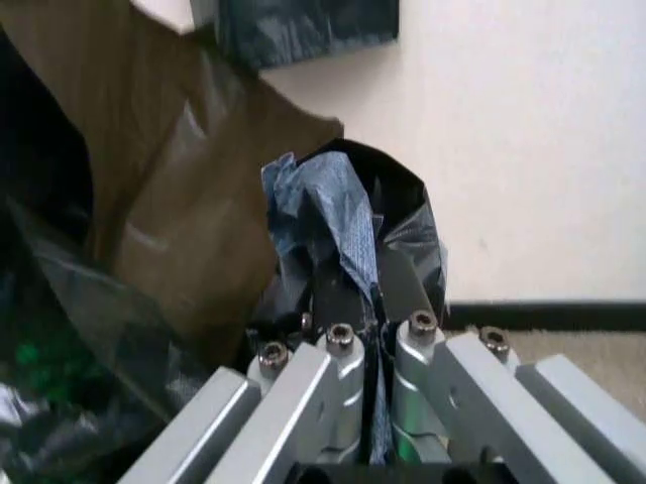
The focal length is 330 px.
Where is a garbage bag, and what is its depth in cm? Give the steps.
Position in the image: (260, 32)
Edge pixels: (216, 34), (397, 34)
Apparent size = 397 - 216 = 181 px
True size: about 21.8 cm
Distance = focal length * true size / apparent size = 330 * 21.8 / 181 = 39.7 cm
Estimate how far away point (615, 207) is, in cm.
46.7
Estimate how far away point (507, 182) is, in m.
0.479
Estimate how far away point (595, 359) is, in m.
0.524
